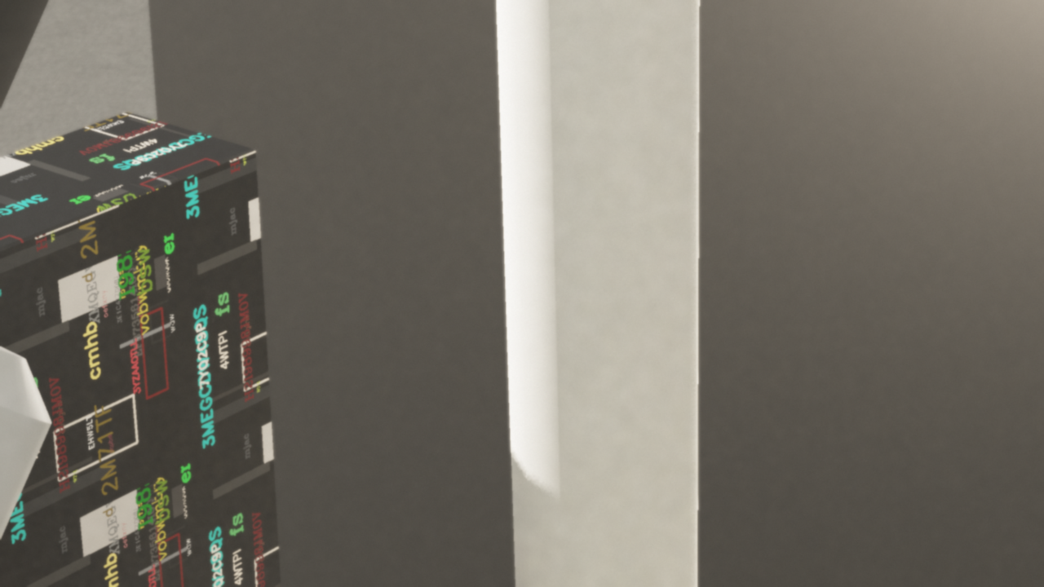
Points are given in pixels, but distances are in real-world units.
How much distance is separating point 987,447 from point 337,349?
30.8cm

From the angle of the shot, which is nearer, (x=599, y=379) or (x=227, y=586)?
(x=599, y=379)

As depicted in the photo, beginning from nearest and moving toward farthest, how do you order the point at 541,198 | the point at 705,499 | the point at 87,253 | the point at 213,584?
1. the point at 541,198
2. the point at 87,253
3. the point at 213,584
4. the point at 705,499

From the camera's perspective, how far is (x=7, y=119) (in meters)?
4.206

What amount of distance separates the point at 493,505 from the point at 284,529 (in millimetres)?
107

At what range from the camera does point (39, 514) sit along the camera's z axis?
0.745 m

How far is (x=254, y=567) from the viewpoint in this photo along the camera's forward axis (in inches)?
32.51

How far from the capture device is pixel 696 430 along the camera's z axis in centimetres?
66.0

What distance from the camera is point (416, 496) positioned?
1259mm

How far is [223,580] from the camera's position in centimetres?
81.6

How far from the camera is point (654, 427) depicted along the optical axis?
64.4 cm

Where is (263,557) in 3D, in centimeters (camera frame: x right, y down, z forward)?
(-8.2, 8.4, 82.8)

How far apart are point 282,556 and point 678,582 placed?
2.099ft

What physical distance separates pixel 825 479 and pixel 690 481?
0.567m

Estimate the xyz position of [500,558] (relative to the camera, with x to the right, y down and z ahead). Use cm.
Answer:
(-1.1, 12.9, 126.6)

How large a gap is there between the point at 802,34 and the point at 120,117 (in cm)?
41.6

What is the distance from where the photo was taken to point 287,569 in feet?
4.226

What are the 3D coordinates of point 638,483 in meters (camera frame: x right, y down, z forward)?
(0.029, 0.048, 0.648)

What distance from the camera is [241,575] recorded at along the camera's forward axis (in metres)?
0.822

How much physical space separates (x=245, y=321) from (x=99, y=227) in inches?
2.87

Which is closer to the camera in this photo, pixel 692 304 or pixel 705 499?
pixel 692 304

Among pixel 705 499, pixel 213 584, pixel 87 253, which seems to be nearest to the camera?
pixel 87 253
